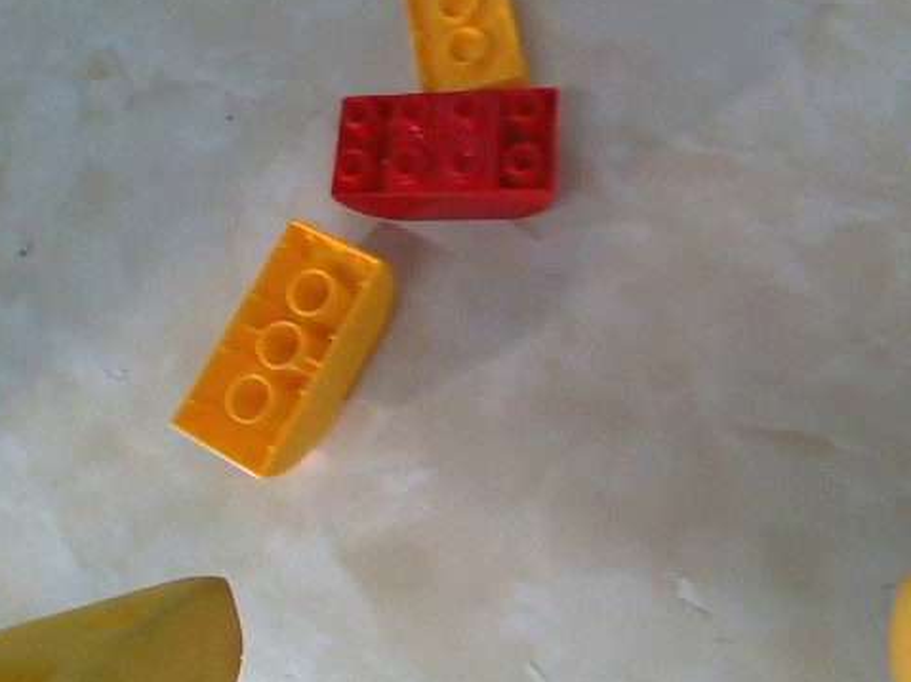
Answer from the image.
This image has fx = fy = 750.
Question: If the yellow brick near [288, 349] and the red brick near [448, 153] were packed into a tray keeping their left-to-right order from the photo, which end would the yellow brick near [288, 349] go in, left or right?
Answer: left

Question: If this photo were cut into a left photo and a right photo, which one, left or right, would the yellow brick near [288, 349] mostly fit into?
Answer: left

